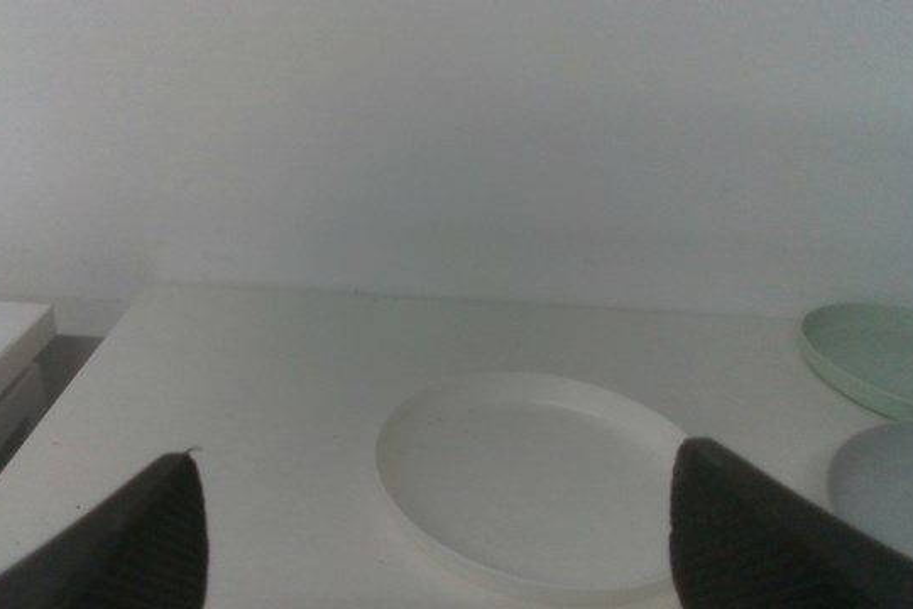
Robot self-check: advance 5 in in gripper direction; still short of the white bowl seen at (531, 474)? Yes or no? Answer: yes
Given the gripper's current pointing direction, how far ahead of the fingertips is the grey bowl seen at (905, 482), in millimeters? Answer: about 286 mm
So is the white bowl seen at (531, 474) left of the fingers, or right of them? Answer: right
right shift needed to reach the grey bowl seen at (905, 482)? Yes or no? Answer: yes
